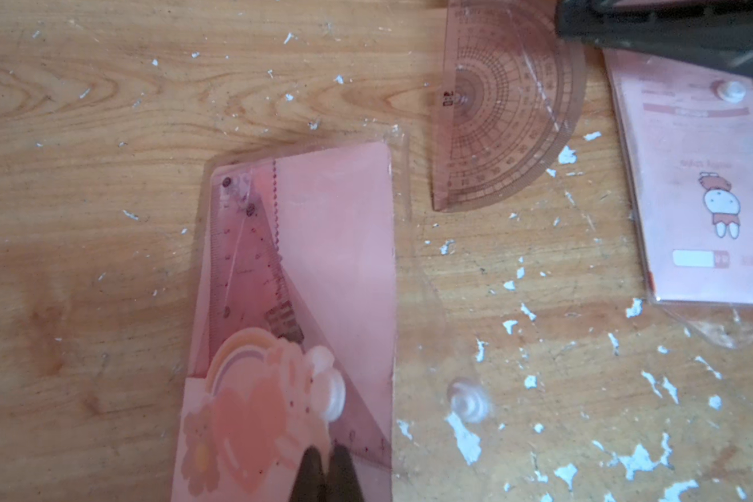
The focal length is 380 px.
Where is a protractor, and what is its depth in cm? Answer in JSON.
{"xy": [508, 109], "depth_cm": 19.8}
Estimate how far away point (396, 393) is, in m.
0.15
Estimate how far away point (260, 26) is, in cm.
19.2
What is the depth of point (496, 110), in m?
0.20
